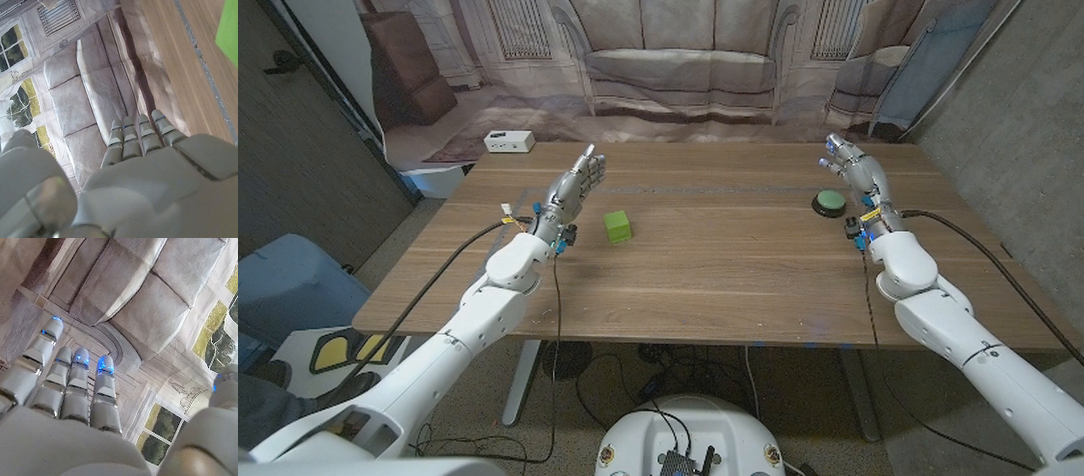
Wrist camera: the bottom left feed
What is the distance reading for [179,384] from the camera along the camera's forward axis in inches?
27.45

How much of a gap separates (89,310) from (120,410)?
0.287 meters

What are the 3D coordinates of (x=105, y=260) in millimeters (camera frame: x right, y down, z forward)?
(-35, -210, 520)

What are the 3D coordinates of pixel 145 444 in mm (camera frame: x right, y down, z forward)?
(82, 259, 680)

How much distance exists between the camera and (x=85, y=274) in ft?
1.656

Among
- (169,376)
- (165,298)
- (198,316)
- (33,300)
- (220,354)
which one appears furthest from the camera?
(220,354)

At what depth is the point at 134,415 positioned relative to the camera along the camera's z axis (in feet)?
2.154

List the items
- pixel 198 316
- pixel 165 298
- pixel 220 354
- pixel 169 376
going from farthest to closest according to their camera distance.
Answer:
pixel 220 354 → pixel 169 376 → pixel 198 316 → pixel 165 298

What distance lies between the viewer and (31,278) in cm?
48.2

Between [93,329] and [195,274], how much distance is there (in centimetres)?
29.6

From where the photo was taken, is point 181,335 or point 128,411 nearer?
point 181,335

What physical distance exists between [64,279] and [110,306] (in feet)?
0.396

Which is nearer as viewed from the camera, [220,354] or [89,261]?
[89,261]

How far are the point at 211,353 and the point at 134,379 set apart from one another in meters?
0.248

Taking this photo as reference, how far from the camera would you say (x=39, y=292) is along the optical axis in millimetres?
484

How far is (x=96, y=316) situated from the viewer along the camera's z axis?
533 millimetres

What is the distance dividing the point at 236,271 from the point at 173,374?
31.7 cm

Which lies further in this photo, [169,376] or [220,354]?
[220,354]

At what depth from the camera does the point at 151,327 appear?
56.5 cm

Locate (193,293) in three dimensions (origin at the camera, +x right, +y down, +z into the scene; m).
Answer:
(0.191, -0.153, 0.597)

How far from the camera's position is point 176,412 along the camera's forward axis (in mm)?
718

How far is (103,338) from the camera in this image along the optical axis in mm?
576

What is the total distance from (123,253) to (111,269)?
0.162ft
